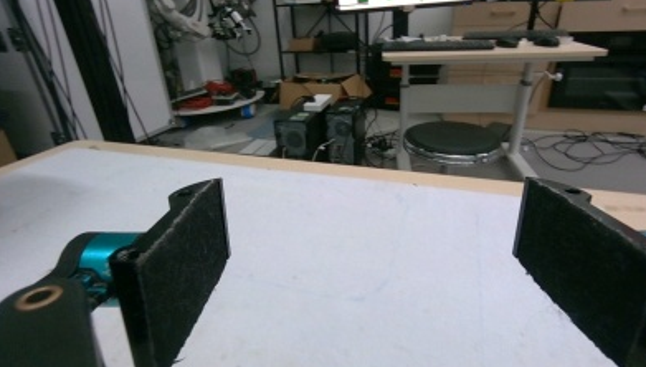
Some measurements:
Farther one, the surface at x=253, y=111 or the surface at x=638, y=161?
The surface at x=253, y=111.

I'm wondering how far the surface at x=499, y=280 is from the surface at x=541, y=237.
~22.1 cm.

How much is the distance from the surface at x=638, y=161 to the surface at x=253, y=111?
~274.9 cm.

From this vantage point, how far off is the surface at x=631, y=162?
~197.5 cm.

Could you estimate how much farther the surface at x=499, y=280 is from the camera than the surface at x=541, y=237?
~19.3 cm.

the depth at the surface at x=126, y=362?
~24.0 cm.

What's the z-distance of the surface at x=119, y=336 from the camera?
~26.0 cm.

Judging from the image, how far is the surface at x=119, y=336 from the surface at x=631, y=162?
~257.2 cm.

